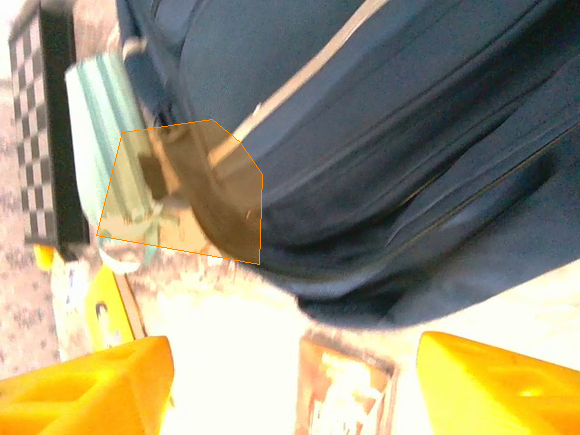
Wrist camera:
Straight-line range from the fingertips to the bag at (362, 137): 11 cm.
